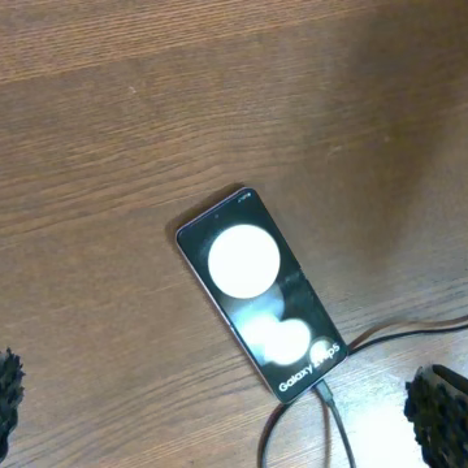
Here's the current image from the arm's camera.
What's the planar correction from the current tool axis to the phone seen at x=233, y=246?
0.7 cm right, 7.4 cm down.

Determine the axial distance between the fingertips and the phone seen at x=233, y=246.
20.9 cm forward.

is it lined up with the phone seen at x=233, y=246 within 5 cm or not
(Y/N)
N

